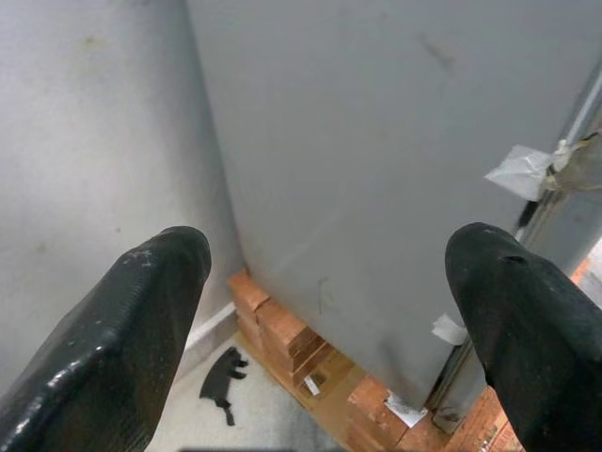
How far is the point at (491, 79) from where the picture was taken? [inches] 9.7
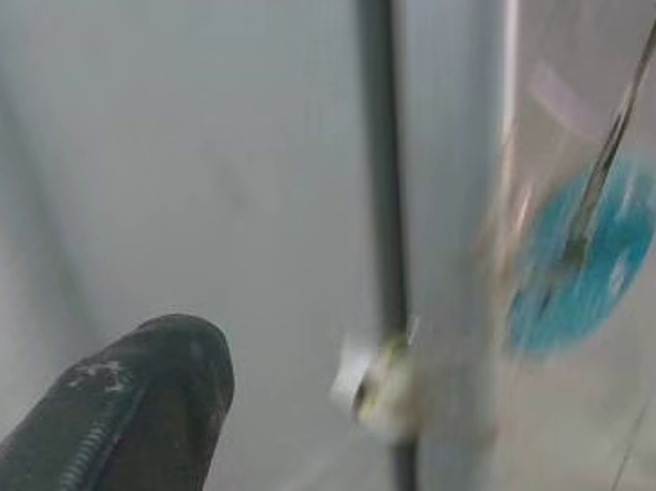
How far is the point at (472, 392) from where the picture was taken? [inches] 9.1
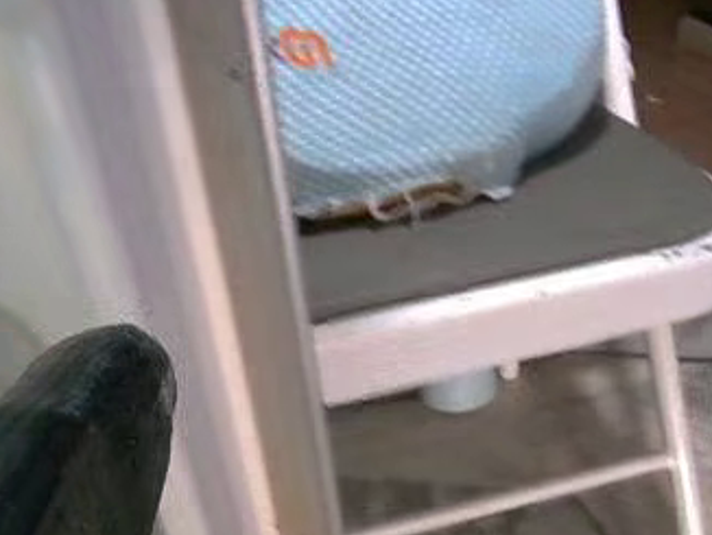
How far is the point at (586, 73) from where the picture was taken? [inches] 22.0
